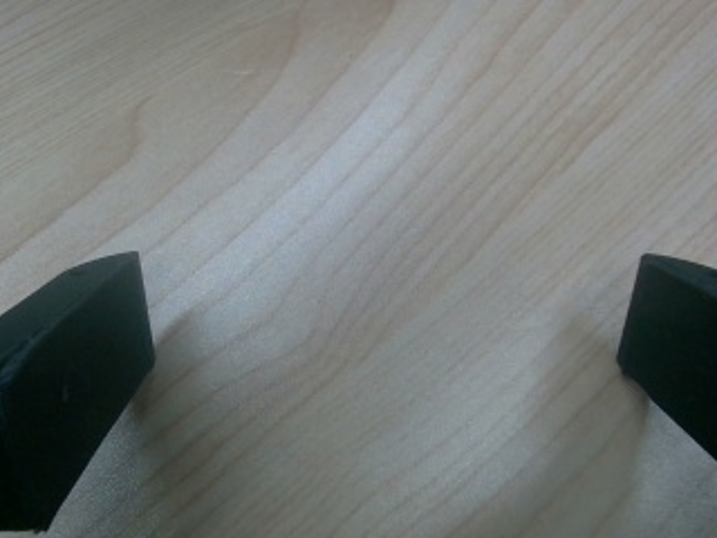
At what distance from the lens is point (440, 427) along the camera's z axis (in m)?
0.084

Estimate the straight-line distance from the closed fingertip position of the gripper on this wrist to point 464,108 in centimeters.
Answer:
4.3

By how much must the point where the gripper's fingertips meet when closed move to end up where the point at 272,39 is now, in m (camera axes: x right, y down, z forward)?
(-0.028, -0.059, 0.009)

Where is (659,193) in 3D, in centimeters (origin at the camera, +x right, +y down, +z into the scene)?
(6.4, -1.6, 10.5)

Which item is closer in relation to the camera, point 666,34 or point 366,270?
point 366,270

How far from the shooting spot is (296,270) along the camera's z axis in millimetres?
95

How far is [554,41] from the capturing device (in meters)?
0.123

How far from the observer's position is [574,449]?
83 mm

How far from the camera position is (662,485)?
8.1cm

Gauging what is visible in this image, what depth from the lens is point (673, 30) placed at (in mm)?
126

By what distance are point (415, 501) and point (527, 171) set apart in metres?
0.070

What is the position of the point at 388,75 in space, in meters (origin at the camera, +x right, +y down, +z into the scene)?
(0.007, -0.046, 0.117)

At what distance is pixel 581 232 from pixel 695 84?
5.4 centimetres

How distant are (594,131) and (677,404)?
0.064 m

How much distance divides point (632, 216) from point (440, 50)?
2.34 inches

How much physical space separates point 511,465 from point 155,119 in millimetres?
102

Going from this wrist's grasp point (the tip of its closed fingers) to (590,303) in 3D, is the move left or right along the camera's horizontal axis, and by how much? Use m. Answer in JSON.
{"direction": "right", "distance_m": 0.037}

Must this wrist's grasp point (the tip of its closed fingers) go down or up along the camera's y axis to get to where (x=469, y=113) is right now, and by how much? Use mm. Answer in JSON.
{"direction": "up", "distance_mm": 38}

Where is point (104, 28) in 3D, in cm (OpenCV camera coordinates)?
(-6.4, -6.1, 12.1)

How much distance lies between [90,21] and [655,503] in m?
0.160

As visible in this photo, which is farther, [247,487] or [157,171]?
[157,171]

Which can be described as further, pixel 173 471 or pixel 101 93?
pixel 101 93

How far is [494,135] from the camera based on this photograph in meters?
0.110

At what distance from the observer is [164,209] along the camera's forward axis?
0.100 meters

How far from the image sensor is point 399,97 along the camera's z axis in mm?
114
